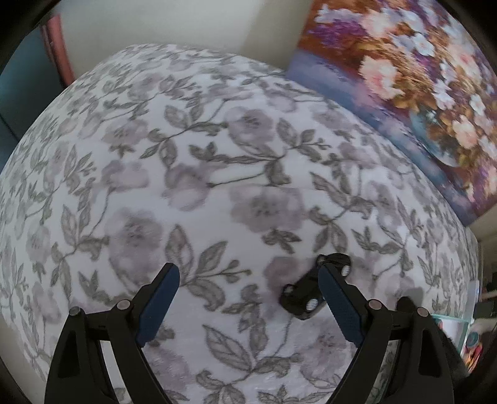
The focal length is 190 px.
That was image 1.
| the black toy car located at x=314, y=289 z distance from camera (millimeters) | 136 |
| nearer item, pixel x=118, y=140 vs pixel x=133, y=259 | pixel x=133, y=259 |
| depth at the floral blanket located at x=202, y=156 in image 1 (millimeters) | 194 |
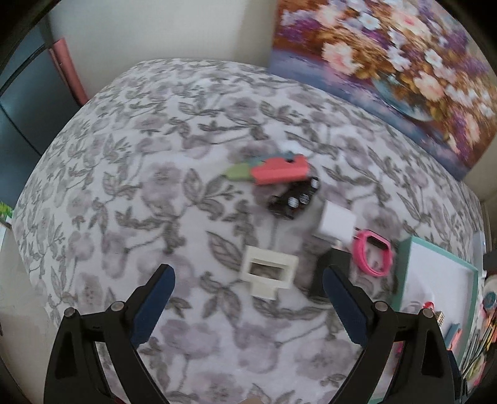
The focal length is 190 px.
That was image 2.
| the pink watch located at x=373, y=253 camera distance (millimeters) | 202 |
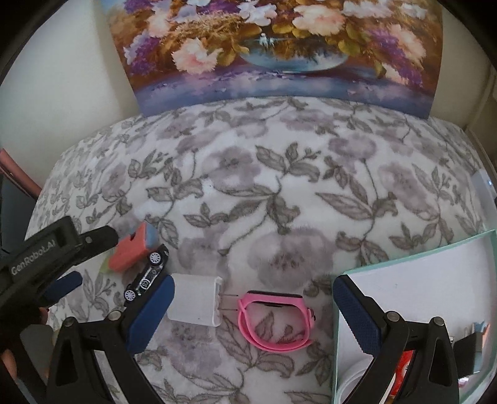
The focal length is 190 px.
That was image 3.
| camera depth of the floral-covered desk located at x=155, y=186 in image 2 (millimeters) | 233 |
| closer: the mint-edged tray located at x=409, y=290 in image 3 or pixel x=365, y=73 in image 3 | mint-edged tray located at x=409, y=290 in image 3 |
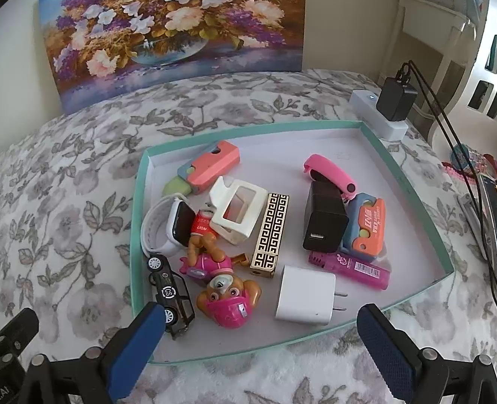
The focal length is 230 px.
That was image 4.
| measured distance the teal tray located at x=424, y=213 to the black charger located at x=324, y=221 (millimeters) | 134 |
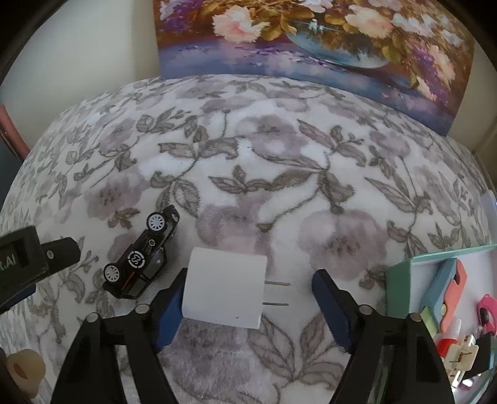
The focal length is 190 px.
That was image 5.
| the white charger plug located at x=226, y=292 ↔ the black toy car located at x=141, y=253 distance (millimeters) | 53 |
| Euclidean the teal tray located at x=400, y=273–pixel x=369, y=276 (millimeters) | 26 |
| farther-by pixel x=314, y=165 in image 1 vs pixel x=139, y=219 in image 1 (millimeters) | 50 |
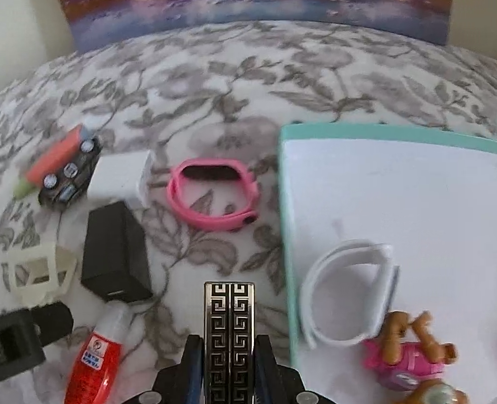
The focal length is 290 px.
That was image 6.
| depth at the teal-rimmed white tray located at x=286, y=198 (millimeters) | 158 |
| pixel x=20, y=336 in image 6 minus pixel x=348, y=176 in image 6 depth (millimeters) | -134 |
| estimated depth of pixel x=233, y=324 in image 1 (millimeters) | 142 |
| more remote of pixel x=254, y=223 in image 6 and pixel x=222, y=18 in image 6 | pixel x=222, y=18 in image 6 |
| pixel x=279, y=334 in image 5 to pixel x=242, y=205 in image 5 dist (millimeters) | 93 |
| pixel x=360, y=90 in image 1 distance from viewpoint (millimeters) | 231 |
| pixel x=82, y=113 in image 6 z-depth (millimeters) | 284 |
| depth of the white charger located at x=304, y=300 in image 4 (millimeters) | 149 |
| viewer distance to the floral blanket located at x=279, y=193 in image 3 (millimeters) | 189 |
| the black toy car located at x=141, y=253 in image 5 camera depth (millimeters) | 95 |
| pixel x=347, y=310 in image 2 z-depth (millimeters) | 76 |
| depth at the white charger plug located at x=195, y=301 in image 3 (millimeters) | 133 |
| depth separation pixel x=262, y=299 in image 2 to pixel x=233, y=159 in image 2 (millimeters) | 64 |
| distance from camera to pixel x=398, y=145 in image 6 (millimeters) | 198 |
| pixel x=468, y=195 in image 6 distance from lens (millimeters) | 184 |
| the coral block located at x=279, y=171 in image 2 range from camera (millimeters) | 215 |
